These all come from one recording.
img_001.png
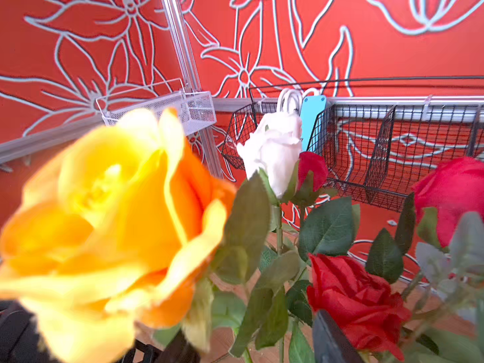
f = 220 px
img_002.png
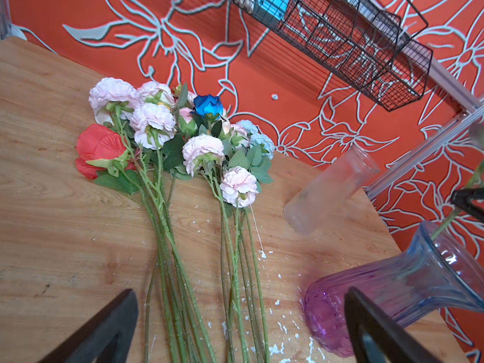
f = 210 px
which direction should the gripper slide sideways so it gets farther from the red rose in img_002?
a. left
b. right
b. right

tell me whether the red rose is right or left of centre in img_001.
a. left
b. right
b. right

